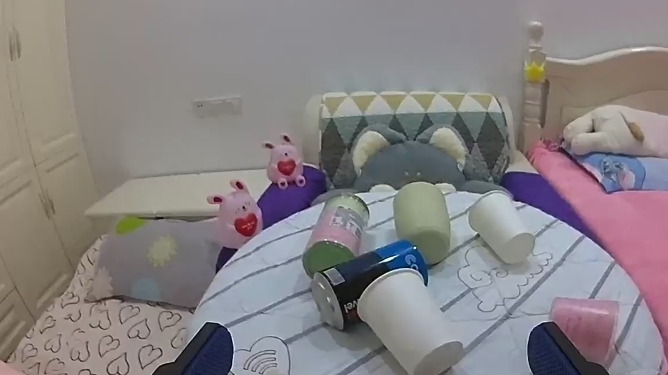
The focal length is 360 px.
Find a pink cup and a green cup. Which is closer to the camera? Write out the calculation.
Pink cup: at (587, 321), depth: about 27.5 cm
Green cup: at (419, 208), depth: about 46.3 cm
Depths: 27.5 < 46.3
Answer: pink cup
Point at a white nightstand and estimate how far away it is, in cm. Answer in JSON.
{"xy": [158, 195], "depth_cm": 134.2}
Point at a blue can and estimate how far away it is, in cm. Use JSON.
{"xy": [338, 287], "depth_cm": 33.4}
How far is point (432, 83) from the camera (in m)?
1.29
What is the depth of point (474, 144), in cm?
117.1
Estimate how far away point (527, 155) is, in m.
1.30
